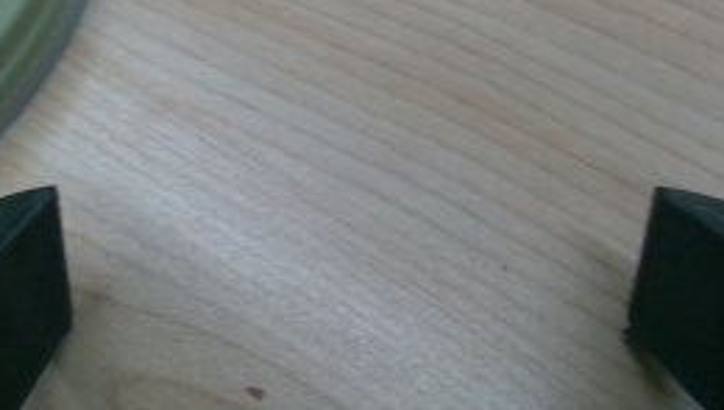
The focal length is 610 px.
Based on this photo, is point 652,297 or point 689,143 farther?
point 689,143

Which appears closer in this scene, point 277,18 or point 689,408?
point 689,408

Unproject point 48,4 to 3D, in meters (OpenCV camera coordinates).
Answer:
(-0.060, -0.038, 0.107)

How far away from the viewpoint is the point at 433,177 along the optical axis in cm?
11.0

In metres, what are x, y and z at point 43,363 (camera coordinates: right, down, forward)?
(-0.041, 0.020, 0.074)

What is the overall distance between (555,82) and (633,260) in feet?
0.120

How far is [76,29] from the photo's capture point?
116 millimetres

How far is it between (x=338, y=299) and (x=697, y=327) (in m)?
0.049

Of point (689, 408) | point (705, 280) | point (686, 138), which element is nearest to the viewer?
point (705, 280)

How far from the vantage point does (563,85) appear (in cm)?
12.1

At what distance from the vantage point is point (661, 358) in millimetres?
93

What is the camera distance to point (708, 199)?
82mm

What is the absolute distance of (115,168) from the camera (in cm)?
10.5

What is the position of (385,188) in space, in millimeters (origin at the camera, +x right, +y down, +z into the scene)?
(4, -3, 108)

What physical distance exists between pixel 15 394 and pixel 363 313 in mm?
51

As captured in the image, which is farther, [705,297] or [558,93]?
[558,93]

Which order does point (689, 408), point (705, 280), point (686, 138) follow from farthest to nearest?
1. point (686, 138)
2. point (689, 408)
3. point (705, 280)

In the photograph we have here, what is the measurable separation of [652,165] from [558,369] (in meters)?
0.043

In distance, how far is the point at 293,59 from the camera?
118mm

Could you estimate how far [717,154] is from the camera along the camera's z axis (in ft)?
0.385

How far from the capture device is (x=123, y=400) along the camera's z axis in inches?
3.52

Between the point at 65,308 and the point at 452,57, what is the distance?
8.4cm

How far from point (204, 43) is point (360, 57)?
3.1 cm
